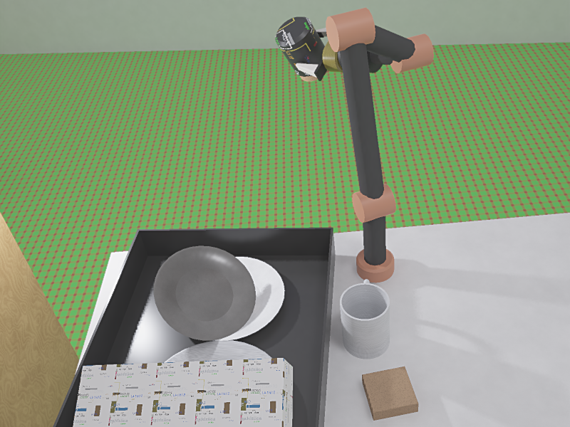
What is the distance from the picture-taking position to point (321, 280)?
119.2 cm

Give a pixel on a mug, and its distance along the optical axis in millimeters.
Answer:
(369, 331), 997 millimeters

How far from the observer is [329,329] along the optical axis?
1082mm

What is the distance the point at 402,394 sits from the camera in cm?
95.9

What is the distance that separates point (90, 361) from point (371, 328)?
18.68 inches

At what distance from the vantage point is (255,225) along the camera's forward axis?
2.446 meters

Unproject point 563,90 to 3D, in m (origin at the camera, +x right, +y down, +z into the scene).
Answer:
(1.333, -0.589, 2.949)

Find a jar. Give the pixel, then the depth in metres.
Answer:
(300, 44), 1.159 metres

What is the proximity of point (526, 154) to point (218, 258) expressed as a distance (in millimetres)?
1866

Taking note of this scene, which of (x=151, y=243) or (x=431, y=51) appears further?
(x=151, y=243)

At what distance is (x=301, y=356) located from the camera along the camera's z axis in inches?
41.77

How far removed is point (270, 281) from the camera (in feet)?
3.885

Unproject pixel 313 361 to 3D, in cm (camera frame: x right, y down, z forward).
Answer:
(4.8, 25.2, 105.1)

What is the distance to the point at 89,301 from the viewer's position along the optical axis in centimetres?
223.0

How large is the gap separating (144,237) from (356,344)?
503mm

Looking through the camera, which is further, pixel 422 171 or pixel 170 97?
pixel 170 97

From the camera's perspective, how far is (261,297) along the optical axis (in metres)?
1.168

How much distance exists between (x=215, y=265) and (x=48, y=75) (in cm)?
301.0

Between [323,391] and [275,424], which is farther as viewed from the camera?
[323,391]
